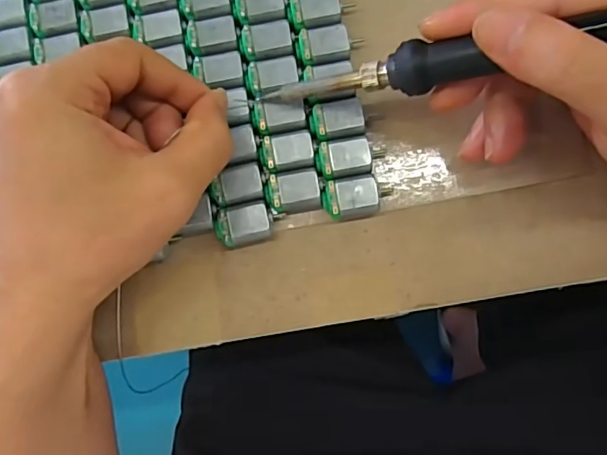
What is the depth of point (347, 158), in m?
0.251
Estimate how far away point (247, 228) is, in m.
0.251
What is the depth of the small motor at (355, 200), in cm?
25.6
